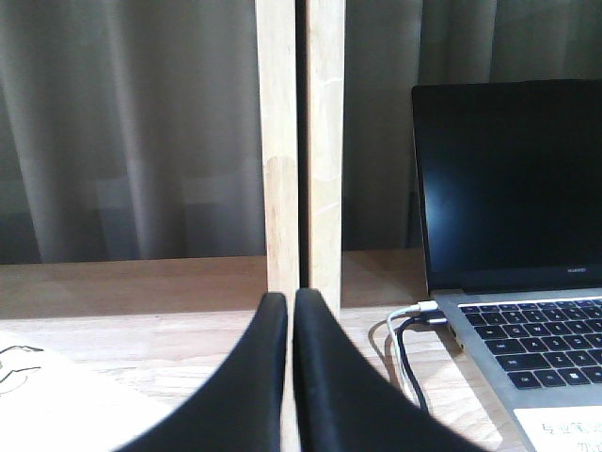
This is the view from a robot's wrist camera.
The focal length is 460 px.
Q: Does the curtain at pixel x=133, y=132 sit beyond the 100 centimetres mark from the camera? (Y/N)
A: N.
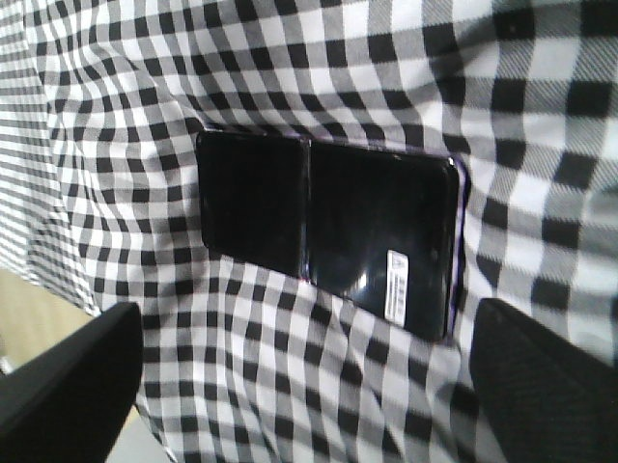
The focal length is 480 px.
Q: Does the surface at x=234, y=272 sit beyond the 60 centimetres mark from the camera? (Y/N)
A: N.
